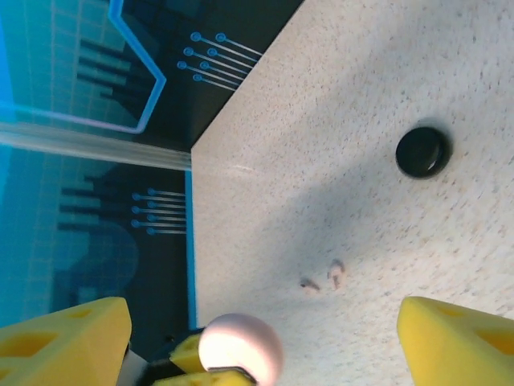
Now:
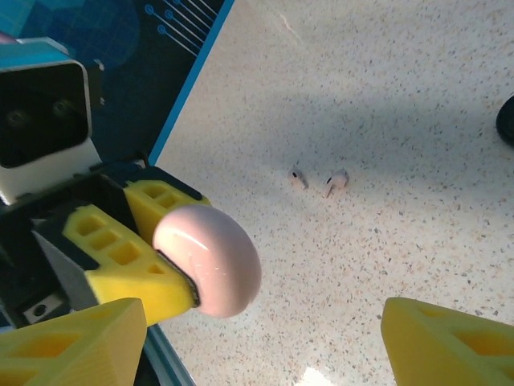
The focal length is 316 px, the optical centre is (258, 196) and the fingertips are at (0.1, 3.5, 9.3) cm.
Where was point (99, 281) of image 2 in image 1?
out of view
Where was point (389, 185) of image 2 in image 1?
[371, 252]
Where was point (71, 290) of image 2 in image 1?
out of view
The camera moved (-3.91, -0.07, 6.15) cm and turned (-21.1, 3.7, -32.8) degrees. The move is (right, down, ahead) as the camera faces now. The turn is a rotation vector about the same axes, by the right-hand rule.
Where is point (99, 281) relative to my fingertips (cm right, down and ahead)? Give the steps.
In image 1: out of view, so can't triangulate
Depth ≈ 11.5 cm
Right of the camera = (x − centre x) × depth ÷ focal length = (99 − 258) × 11.5 ÷ 316 = -5.8 cm
Down from the camera = (y − centre y) × depth ÷ focal length = (281 − 196) × 11.5 ÷ 316 = 3.1 cm
Offset = (right, down, depth) − fingertips = (-5.8, 3.1, 11.5) − (0.1, 3.5, 9.3) = (-5.9, -0.4, 2.2) cm
Between the fingers? no
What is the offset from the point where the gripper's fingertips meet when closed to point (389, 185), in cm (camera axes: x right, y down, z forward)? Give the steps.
In image 1: (371, 252)
Lens distortion: small
With the camera's turn undone = (371, 252) rotated by (21.1, -3.7, 32.8) degrees = (332, 185)
Shift in x = 332 − 389 = -57 px
Pixels from centre = 332 − 258 = 74 px
Depth = (focal length × move right − pixels from centre × move ahead) ÷ shift = (316 × (-3.91) − 74 × 6.15) ÷ (-57) = (-1235.56 − 455.1) ÷ (-57) = -1690.66 ÷ (-57) = 29.7 cm
Right of the camera ≈ 12.5 cm
Down from the camera ≈ -1.0 cm
Offset = (right, down, depth) − fingertips = (12.5, -1.0, 29.7) − (0.1, 3.5, 9.3) = (12.4, -4.5, 20.4) cm
Between the fingers? no
